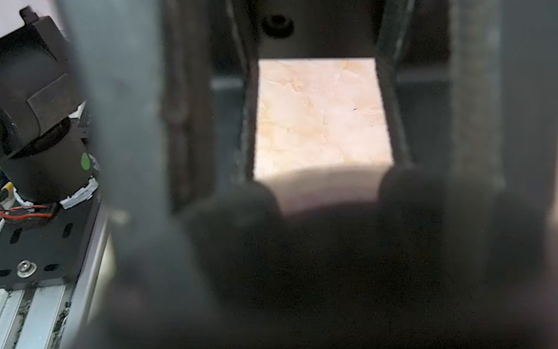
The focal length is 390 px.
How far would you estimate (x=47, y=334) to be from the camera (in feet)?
1.04

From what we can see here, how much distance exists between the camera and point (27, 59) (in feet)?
1.01

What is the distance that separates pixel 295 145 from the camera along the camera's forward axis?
440 mm

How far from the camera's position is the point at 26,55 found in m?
0.31

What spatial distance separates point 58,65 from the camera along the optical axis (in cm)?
32.4

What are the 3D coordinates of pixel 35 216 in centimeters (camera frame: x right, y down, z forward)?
(-20.6, 3.5, 37.4)

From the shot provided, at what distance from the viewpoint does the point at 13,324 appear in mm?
323

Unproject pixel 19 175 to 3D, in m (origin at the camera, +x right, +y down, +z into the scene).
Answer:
(-0.208, 0.001, 0.356)

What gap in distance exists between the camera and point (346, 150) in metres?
0.43

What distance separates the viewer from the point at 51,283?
0.34 meters

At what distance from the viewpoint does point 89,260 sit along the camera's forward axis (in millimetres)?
356
